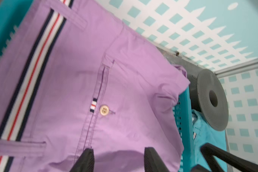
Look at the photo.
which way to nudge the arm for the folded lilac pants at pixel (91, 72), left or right left
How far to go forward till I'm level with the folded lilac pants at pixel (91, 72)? 11.8 cm
